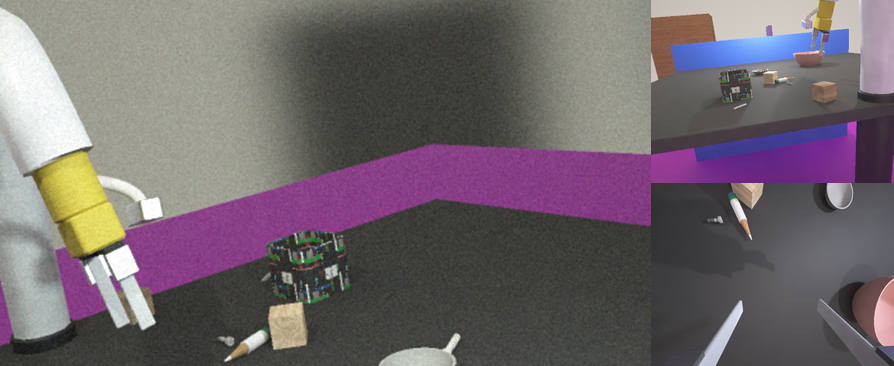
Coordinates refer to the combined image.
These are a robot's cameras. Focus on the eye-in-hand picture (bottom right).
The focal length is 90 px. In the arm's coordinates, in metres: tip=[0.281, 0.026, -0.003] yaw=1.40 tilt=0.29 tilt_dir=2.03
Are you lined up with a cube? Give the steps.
Cube: at (747, 192)
Spot straight below the gripper: (766, 288)
Gap right in the picture ≈ -0.034 m
Gap up in the picture ≈ 0.174 m
Picture right, in the arm's axes = (cos(yaw), sin(yaw)) = (cos(1.40), sin(1.40)) = (0.170, 0.985)
Picture up, in the arm's axes = (-sin(yaw), cos(yaw)) = (-0.985, 0.170)
Move = gap right × picture right + gap up × picture up = -0.034 × (0.170, 0.985) + 0.174 × (-0.985, 0.170) = (-0.177, -0.004) m
New position = tip + move = (0.281, 0.026) + (-0.177, -0.004) = (0.104, 0.022) m
Length of the move = √((-0.177)² + (-0.004)²) = 0.177 m
Lined up (within 0.02 m)? 0.177 ≥ 0.02, so no
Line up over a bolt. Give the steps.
Bolt: at (716, 220)
Spot straight below the gripper: (766, 288)
Gap right in the picture ≈ -0.093 m
Gap up in the picture ≈ 0.136 m
Picture right, in the arm's axes = (cos(yaw), sin(yaw)) = (cos(1.40), sin(1.40)) = (0.170, 0.985)
Picture up, in the arm's axes = (-sin(yaw), cos(yaw)) = (-0.985, 0.170)
Move = gap right × picture right + gap up × picture up = -0.093 × (0.170, 0.985) + 0.136 × (-0.985, 0.170) = (-0.150, -0.068) m
New position = tip + move = (0.281, 0.026) + (-0.150, -0.068) = (0.131, -0.042) m
Length of the move = √((-0.150)² + (-0.068)²) = 0.165 m
Lined up to begin with (within 0.02 m)? 0.165 ≥ 0.02, so no
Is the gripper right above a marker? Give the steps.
Marker: at (739, 212)
Spot straight below the gripper: (766, 288)
Gap right in the picture ≈ -0.051 m
Gap up in the picture ≈ 0.151 m
Picture right, in the arm's axes = (cos(yaw), sin(yaw)) = (cos(1.40), sin(1.40)) = (0.170, 0.985)
Picture up, in the arm's axes = (-sin(yaw), cos(yaw)) = (-0.985, 0.170)
Move = gap right × picture right + gap up × picture up = -0.051 × (0.170, 0.985) + 0.151 × (-0.985, 0.170) = (-0.157, -0.025) m
New position = tip + move = (0.281, 0.026) + (-0.157, -0.025) = (0.124, 0.001) m
Length of the move = √((-0.157)² + (-0.025)²) = 0.159 m
Lined up (within 0.02 m)? 0.159 ≥ 0.02, so no
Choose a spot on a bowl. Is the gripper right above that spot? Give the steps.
Bowl: at (839, 195)
Spot straight below the gripper: (766, 288)
Gap right in the picture ≈ 0.200 m
Gap up in the picture ≈ 0.236 m
Picture right, in the arm's axes = (cos(yaw), sin(yaw)) = (cos(1.40), sin(1.40)) = (0.170, 0.985)
Picture up, in the arm's axes = (-sin(yaw), cos(yaw)) = (-0.985, 0.170)
Move = gap right × picture right + gap up × picture up = 0.200 × (0.170, 0.985) + 0.236 × (-0.985, 0.170) = (-0.198, 0.237) m
New position = tip + move = (0.281, 0.026) + (-0.198, 0.237) = (0.083, 0.263) m
Length of the move = √((-0.198)² + 0.237²) = 0.309 m
Lined up (within 0.02 m)? 0.309 ≥ 0.02, so no
